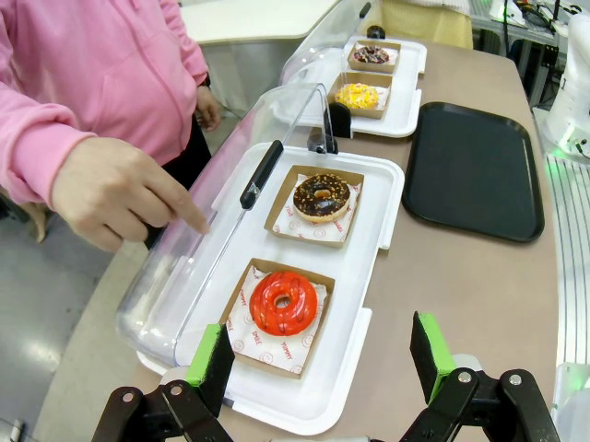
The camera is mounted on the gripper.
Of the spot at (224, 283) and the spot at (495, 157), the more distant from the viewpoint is the spot at (495, 157).
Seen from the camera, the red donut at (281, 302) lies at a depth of 45.6 cm.
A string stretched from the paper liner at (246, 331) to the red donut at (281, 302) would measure 6.6 cm.
